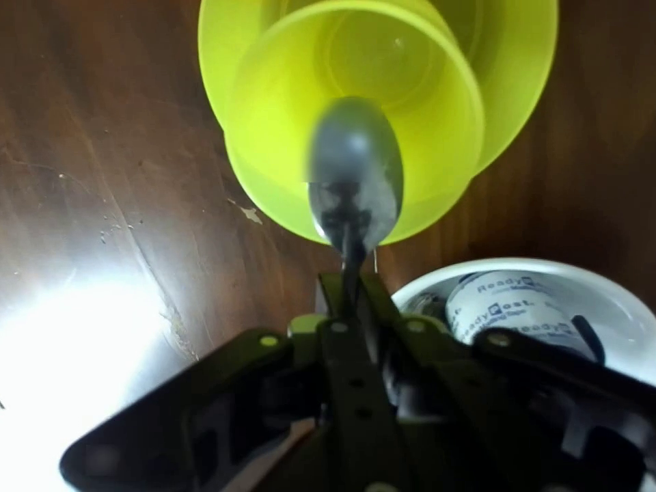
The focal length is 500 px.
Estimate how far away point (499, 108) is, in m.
0.194
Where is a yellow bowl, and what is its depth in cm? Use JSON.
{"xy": [523, 61], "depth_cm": 18.7}
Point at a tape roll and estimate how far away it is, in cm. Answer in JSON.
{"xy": [510, 310], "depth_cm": 22.1}
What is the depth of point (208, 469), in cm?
9.8
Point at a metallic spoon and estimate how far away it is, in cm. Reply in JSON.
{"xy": [357, 184], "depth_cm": 14.4}
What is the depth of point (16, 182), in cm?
33.4
